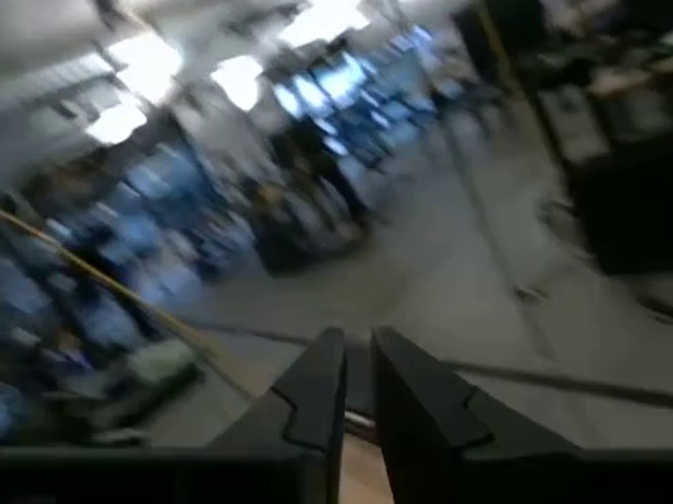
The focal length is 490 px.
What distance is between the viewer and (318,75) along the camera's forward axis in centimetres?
472.6

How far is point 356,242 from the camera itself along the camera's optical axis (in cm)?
480.8

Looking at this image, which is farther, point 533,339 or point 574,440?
point 533,339

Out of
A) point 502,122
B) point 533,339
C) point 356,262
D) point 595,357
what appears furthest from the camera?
point 502,122

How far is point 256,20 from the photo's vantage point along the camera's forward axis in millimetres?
4600

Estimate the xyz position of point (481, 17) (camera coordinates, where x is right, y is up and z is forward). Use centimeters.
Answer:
(88.5, 144.1, 303.7)

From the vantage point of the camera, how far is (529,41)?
301.7 centimetres

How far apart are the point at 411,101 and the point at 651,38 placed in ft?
7.73

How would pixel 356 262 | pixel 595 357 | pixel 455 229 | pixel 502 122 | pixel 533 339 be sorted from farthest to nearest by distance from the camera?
1. pixel 502 122
2. pixel 356 262
3. pixel 455 229
4. pixel 533 339
5. pixel 595 357

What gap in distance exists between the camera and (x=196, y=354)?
117.0 centimetres

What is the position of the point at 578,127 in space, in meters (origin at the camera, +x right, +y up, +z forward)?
(1.694, 0.873, 3.470)

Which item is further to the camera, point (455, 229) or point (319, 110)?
point (319, 110)

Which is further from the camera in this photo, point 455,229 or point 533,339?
point 455,229

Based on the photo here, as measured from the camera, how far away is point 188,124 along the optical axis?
484.3 centimetres

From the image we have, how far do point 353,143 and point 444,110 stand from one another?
0.93 metres

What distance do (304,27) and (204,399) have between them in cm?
416.6

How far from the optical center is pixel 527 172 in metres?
4.01

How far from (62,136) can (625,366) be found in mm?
4734

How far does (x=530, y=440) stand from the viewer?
61 millimetres

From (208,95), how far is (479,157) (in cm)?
276.0

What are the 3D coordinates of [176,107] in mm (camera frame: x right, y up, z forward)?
(-1587, 1435, 4801)

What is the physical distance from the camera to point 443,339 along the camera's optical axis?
8.519 ft

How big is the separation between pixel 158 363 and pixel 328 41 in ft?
13.68
